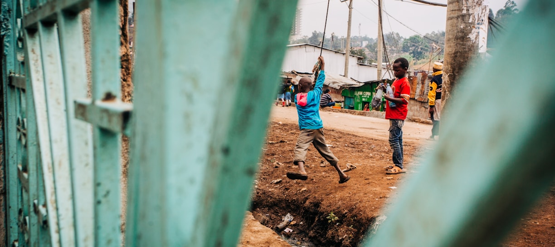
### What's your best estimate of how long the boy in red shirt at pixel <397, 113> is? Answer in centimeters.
128.2 cm

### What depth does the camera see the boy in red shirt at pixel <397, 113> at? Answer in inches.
192.5 in

